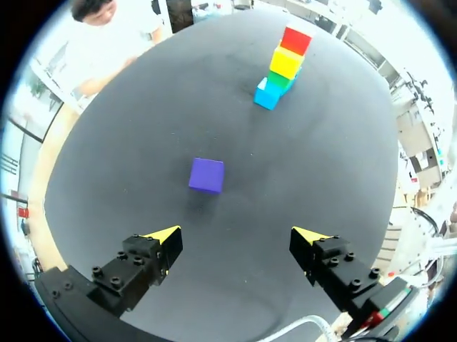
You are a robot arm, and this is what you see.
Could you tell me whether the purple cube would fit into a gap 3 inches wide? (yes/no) yes
